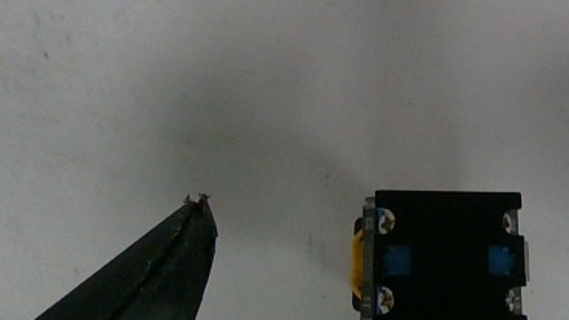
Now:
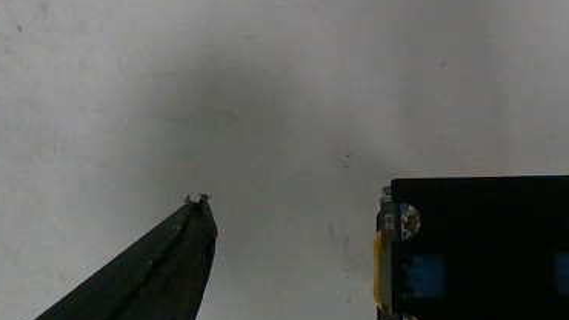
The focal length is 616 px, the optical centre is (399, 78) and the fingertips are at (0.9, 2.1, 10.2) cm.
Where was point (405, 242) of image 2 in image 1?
[383, 236]
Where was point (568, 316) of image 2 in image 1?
[496, 290]
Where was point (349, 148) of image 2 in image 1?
[329, 169]
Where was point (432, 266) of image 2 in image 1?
[402, 254]
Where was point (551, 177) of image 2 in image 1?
[489, 193]
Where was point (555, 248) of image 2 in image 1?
[489, 243]
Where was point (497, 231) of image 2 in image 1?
[449, 229]
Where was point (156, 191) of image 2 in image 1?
[161, 200]
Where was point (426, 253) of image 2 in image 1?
[398, 244]
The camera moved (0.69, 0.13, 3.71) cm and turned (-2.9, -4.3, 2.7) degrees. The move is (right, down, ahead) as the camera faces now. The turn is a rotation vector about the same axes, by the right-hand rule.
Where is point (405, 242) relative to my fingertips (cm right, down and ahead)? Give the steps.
In image 1: (383, 236)
Lens distortion: small
Without the rotation = (383, 236) rotated by (2.9, 4.3, -2.7) degrees = (436, 203)
Parallax in y = 203 − 242 = -39 px
Pixels from centre = 203 − 78 = 125 px
Depth = (focal length × move down − pixels from centre × move ahead) / parallax = (616 × 0.13 − 125 × 3.71) / (-39) = (80.08 − 463.75) / (-39) = -383.67 / (-39) = 9.8 cm
Right of the camera = (x − centre x) × depth / focal length = (405 − 399) × 9.8 / 616 = 0.1 cm
Down from the camera = (y − centre y) × depth / focal length = (242 − 78) × 9.8 / 616 = 2.6 cm
Offset = (right, down, depth) − fingertips = (0.1, 2.6, 9.8) − (0.9, 2.1, 10.2) = (-0.8, 0.5, -0.4) cm
Between the fingers? yes
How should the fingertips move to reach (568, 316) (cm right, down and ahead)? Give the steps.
In image 1: (496, 290)
Lens distortion: small
Without the rotation = (496, 290) rotated by (2.9, 4.3, -2.7) degrees = (551, 253)
Parallax in y = 253 − 316 = -63 px
Pixels from centre = 253 − 78 = 175 px
Depth = (focal length × move down − pixels from centre × move ahead) / parallax = (616 × 0.13 − 175 × 3.71) / (-63) = (80.08 − 649.25) / (-63) = -569.17 / (-63) = 9.0 cm
Right of the camera = (x − centre x) × depth / focal length = (568 − 399) × 9.0 / 616 = 2.5 cm
Down from the camera = (y − centre y) × depth / focal length = (316 − 78) × 9.0 / 616 = 3.5 cm
Offset = (right, down, depth) − fingertips = (2.5, 3.5, 9.0) − (0.9, 2.1, 10.2) = (1.6, 1.4, -1.2) cm
Between the fingers? yes
